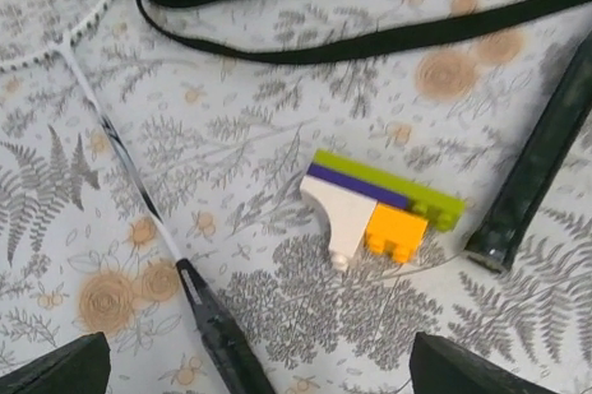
**Question:** Of the gripper's right or left sides in the wrist camera view, which one has the thin black strap at pixel (452, 29)?
**Answer:** Right

**Question:** If the image centre were the origin and the x-axis pointed right, would the thin black strap at pixel (452, 29)'s x value be positive or negative?
**Answer:** Positive

